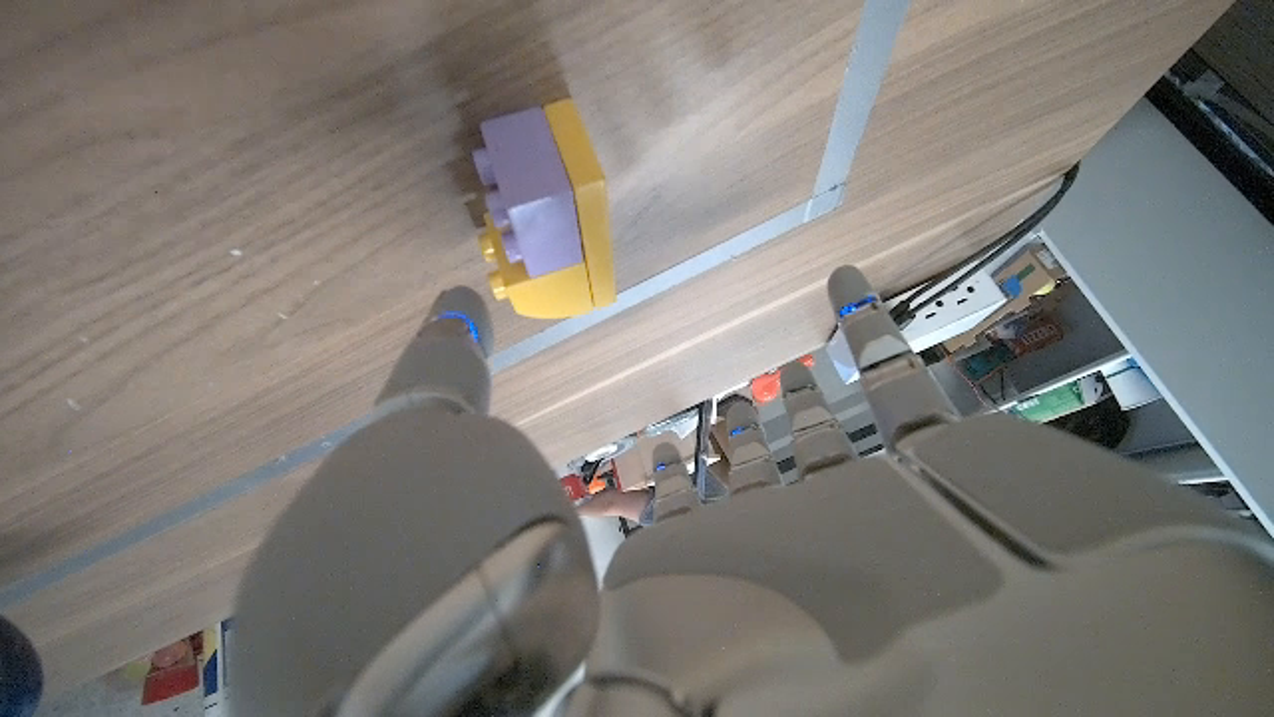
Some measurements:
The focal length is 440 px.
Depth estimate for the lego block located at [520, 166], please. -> 4.9 in.
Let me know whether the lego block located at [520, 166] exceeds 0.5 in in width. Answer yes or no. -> Yes.
